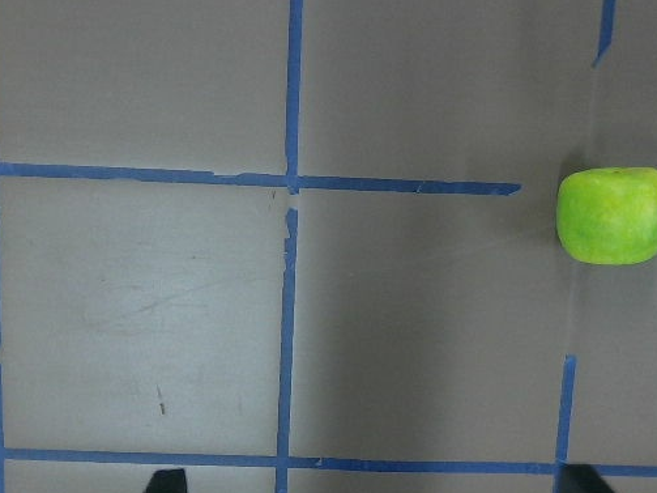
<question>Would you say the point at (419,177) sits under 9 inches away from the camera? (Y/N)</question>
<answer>N</answer>
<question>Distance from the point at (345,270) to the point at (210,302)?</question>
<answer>4.5 inches</answer>
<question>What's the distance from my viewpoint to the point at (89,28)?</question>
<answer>18.4 inches</answer>
